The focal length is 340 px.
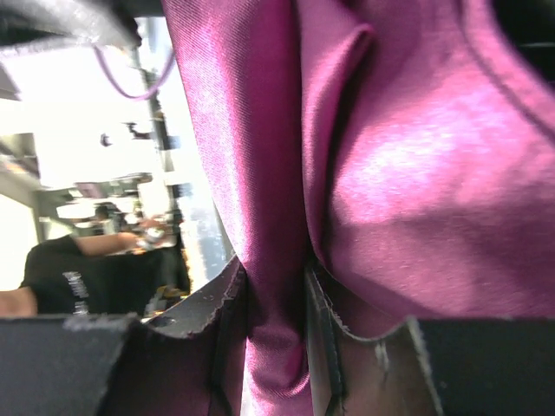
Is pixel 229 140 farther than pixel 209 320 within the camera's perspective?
Yes

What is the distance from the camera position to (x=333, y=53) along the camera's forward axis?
0.300 feet

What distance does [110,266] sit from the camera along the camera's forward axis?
924 mm

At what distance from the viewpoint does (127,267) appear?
0.98m

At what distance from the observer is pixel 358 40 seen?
87mm

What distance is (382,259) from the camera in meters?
0.10

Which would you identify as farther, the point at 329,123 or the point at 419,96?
the point at 329,123

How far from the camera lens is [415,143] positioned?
3.17 inches

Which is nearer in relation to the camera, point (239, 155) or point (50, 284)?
point (239, 155)

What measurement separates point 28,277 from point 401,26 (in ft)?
3.12

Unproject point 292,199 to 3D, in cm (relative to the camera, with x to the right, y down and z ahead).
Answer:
(0.4, -0.4, 11.1)

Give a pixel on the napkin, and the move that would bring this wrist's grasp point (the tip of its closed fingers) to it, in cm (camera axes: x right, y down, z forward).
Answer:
(276, 329), offset (0.0, 2.3, -2.9)

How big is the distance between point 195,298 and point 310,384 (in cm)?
6.9

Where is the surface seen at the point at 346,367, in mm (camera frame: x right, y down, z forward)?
(11, 26, 56)

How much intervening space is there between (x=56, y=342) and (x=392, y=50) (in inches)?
3.48

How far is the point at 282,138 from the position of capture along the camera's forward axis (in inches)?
4.12

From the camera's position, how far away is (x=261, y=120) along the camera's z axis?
100 mm

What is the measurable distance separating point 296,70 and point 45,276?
3.007ft
